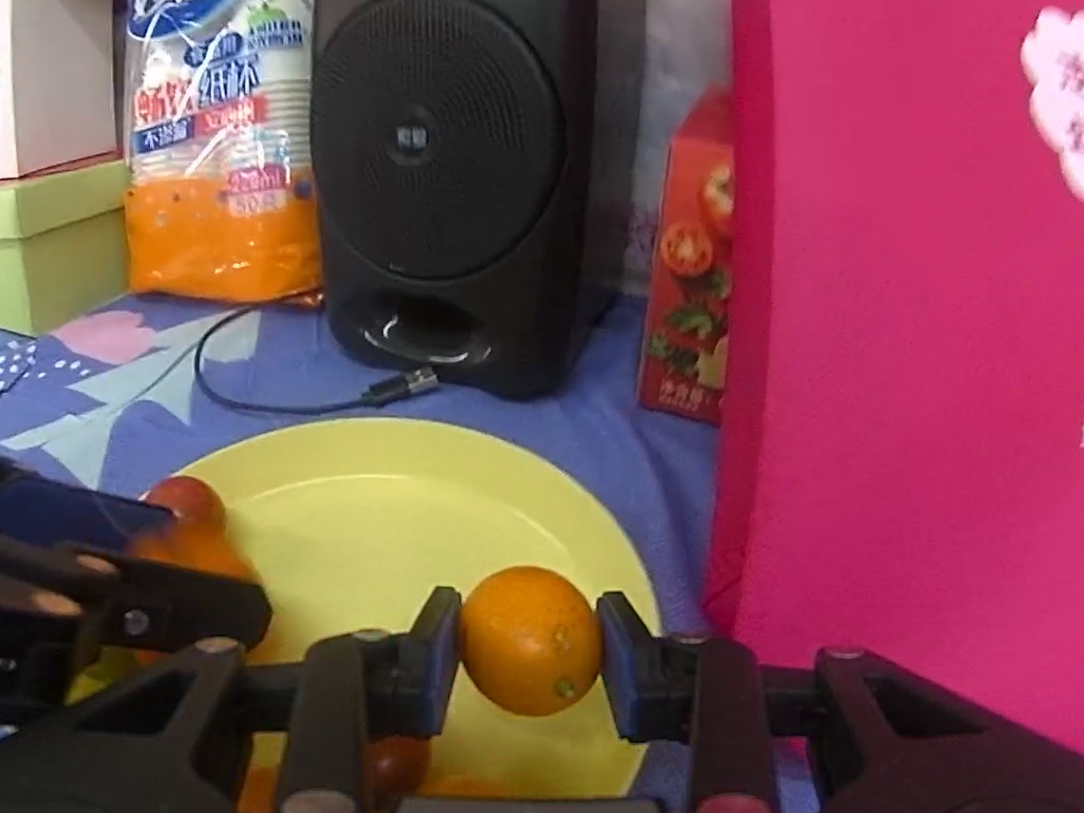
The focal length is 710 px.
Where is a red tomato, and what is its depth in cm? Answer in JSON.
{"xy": [683, 242], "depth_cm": 25.2}
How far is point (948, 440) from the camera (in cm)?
13.6
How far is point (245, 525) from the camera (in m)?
0.231
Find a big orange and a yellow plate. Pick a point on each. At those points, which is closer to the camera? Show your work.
Big orange: pixel (530, 632), depth ≈ 12.0 cm
Yellow plate: pixel (351, 516), depth ≈ 23.7 cm
Compare the depths: 12.0 < 23.7
Closer to the camera: big orange
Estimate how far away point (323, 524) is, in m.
0.235
